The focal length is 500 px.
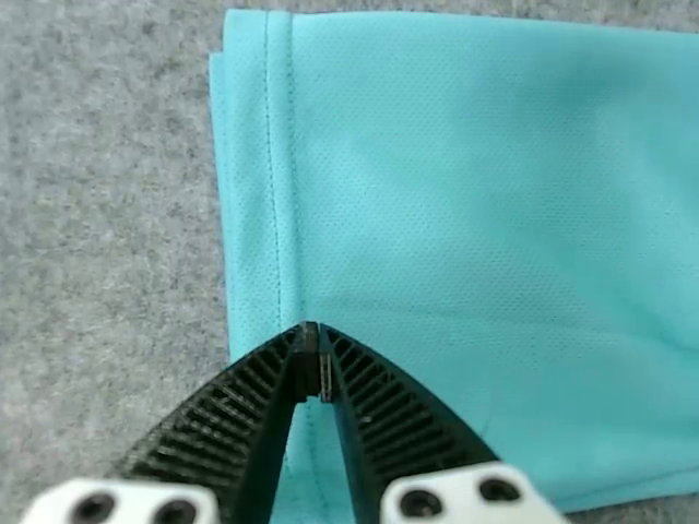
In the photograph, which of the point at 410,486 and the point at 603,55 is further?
the point at 603,55

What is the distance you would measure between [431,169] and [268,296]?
0.060 meters

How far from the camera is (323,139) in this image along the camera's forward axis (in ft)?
0.477

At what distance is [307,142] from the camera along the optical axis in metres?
0.145

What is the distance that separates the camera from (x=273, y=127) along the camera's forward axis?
14.6 cm

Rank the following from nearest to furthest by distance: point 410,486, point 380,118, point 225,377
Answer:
1. point 410,486
2. point 225,377
3. point 380,118

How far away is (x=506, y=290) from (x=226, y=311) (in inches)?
3.26

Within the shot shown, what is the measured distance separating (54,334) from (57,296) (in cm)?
1.1

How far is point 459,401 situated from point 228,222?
3.33 inches

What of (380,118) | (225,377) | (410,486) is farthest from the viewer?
(380,118)

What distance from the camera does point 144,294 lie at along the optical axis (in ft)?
0.493

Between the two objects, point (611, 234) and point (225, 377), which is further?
point (611, 234)

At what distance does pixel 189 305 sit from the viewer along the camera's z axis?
0.493 feet

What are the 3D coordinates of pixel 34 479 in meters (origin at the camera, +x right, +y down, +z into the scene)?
(-0.089, 0.066, 0.146)

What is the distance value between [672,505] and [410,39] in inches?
6.14

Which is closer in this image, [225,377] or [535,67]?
[225,377]

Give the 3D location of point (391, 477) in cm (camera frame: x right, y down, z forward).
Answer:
(0.9, 3.4, 7.7)

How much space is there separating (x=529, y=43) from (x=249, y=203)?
9.4cm

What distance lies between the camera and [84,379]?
0.486 feet

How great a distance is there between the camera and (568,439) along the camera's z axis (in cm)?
14.1

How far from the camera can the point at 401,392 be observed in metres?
0.097

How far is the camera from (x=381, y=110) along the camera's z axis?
145 millimetres

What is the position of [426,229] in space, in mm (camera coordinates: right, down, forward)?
(26, -8, 144)
